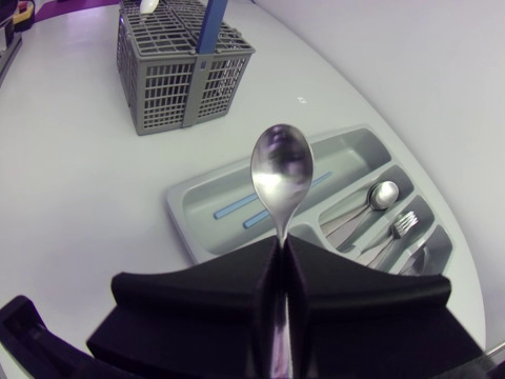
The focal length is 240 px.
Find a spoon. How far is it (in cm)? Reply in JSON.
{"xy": [282, 174], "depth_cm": 10.1}
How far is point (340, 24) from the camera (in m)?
0.62
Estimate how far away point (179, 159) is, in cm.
27.6
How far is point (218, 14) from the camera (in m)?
0.20
